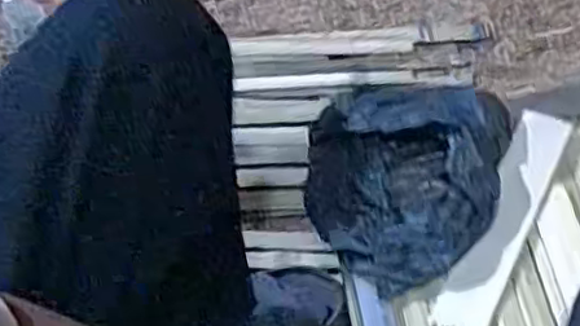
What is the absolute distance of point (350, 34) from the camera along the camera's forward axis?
1150mm

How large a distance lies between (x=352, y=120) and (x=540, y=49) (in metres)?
0.657

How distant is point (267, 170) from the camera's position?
1.032 metres

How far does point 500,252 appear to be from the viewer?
519mm

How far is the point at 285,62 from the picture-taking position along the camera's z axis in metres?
1.141

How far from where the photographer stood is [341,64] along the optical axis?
1.125 metres

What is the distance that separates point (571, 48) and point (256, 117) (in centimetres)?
45.2

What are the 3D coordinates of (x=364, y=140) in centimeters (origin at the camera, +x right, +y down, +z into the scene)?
(5.3, -1.6, 56.5)

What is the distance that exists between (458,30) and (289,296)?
1.651 ft

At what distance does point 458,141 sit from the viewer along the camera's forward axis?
550 mm

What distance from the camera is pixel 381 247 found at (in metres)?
0.530

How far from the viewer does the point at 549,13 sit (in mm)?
1153

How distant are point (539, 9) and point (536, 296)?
0.744 meters

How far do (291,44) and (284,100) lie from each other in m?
0.093

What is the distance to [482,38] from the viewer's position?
3.750 ft

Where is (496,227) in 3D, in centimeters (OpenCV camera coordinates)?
(14.0, 4.3, 53.0)

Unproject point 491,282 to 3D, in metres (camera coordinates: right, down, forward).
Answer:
(0.132, 0.078, 0.511)
